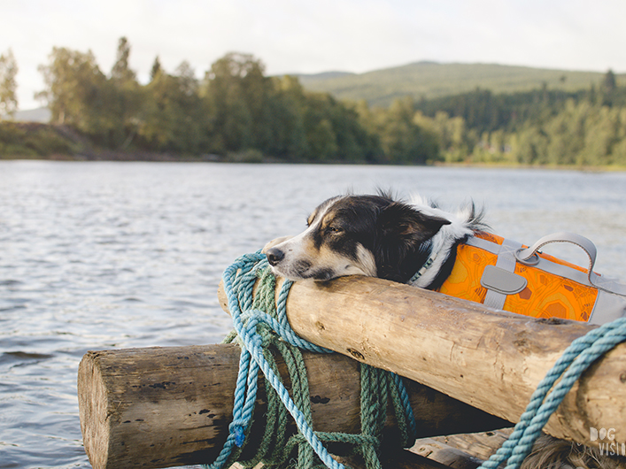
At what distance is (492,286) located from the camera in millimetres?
3557

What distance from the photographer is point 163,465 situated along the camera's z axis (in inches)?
106

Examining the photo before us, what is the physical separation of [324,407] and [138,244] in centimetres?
1159

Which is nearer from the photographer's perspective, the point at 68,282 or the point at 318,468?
the point at 318,468

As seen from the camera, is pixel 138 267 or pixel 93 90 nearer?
pixel 138 267

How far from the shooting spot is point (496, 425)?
11.8ft

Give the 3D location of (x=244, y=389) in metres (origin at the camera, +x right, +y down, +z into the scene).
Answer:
(-0.36, 0.82, 2.89)

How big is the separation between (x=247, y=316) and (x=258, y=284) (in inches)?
17.9

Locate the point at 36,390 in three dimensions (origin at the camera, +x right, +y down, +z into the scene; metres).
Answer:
(-2.66, 1.51, 5.24)

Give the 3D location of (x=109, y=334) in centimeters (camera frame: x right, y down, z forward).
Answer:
(-258, 126, 689)

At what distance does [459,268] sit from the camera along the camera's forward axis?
3.78 meters

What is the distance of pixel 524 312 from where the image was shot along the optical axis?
346cm

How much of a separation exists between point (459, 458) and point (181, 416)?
2.06 metres

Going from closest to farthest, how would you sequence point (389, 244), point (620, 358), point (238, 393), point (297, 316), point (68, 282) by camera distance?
point (620, 358) → point (238, 393) → point (297, 316) → point (389, 244) → point (68, 282)

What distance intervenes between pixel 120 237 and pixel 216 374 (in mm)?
12752

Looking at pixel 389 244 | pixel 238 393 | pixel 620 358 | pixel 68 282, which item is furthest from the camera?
pixel 68 282

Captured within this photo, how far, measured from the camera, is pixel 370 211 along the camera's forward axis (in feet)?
13.4

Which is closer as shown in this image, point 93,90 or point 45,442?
point 45,442

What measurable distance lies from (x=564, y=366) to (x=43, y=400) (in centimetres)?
473

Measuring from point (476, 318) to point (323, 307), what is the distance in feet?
3.39

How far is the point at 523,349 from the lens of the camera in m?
2.18

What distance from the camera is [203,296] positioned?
9.13m

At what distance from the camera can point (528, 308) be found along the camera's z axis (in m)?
3.46
